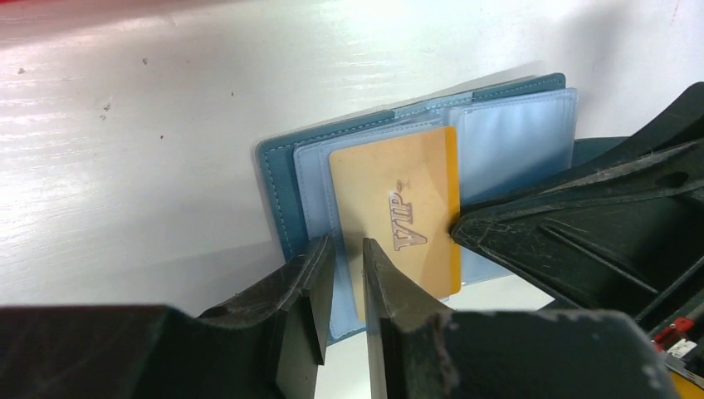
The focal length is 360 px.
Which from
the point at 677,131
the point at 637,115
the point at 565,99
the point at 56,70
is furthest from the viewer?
the point at 637,115

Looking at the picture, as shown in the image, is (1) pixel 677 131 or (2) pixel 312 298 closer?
(2) pixel 312 298

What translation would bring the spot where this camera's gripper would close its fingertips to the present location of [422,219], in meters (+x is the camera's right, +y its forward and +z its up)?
(0.033, 0.009, 0.009)

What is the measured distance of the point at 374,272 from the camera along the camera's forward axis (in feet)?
0.329

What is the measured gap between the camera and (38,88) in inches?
3.67

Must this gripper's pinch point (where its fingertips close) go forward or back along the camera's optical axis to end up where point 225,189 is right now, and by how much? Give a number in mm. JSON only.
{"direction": "back", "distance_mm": 23}

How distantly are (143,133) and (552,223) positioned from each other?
0.504 feet

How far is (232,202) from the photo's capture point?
130 mm

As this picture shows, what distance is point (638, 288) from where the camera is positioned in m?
0.143

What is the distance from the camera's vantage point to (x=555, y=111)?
0.177 metres

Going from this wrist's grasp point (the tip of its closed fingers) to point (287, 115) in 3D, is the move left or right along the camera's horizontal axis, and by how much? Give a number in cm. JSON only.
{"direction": "left", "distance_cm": 2.0}

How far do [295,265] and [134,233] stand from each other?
0.056m

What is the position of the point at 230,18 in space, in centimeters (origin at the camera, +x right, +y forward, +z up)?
(-3.9, 11.1, 5.7)

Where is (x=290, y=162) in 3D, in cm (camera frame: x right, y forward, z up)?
(-2.5, 13.4, 1.5)

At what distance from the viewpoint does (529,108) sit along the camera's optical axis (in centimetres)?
17.0

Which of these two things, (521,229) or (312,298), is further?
(521,229)

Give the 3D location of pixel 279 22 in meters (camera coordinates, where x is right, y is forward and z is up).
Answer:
(-0.026, 0.118, 0.060)

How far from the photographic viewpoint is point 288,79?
0.413 ft

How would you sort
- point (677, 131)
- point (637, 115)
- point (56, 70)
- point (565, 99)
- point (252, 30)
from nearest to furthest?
1. point (56, 70)
2. point (252, 30)
3. point (677, 131)
4. point (565, 99)
5. point (637, 115)

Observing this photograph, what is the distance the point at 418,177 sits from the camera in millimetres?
152

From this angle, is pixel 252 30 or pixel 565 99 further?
pixel 565 99

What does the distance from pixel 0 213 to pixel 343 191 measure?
0.103 m

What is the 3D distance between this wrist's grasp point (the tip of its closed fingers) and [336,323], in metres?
0.042

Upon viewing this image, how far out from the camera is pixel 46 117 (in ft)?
0.315

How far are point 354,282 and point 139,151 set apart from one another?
0.096m

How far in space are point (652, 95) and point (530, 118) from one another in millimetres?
173
